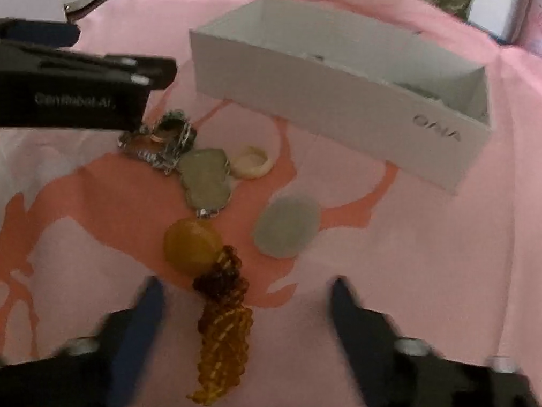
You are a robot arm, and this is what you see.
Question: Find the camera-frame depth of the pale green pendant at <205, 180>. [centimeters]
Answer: 16.6 centimeters

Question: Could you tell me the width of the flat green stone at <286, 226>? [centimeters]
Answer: 2.5 centimeters

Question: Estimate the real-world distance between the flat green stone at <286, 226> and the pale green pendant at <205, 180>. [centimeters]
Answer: 4.9 centimeters

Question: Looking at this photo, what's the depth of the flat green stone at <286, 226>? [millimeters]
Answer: 145 millimeters

